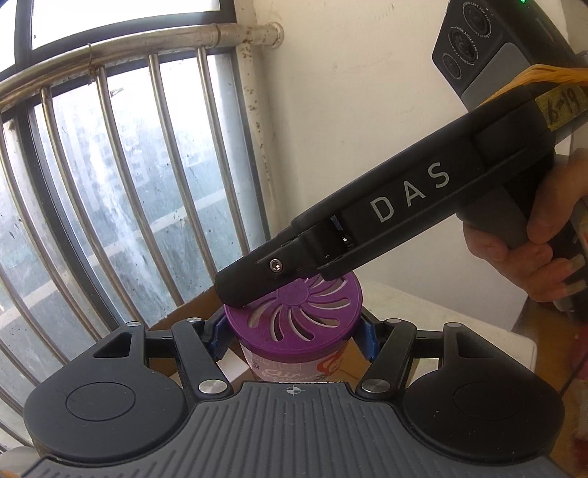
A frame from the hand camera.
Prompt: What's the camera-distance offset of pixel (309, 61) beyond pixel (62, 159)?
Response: 16.9 cm

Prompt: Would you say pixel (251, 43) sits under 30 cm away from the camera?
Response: no

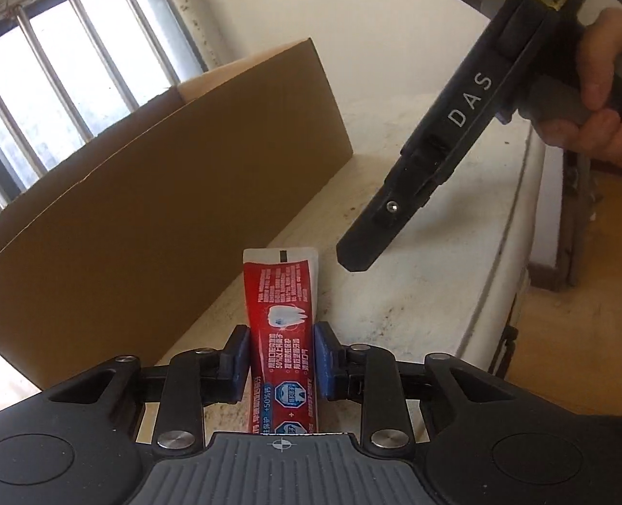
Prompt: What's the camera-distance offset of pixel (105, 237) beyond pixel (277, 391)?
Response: 3.6 cm

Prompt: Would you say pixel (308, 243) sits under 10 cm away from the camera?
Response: no

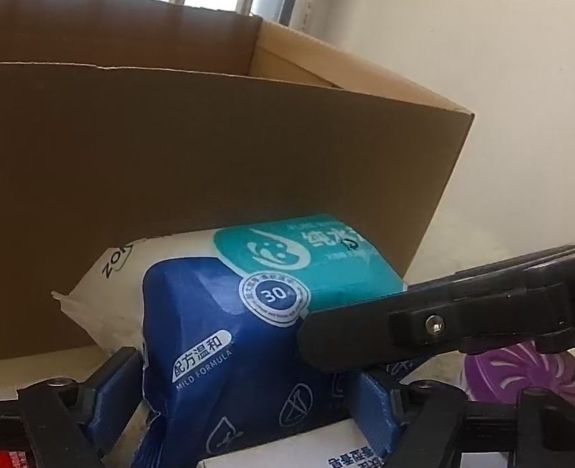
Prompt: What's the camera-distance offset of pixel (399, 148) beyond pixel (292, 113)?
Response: 3.9 cm

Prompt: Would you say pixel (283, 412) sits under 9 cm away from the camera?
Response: no

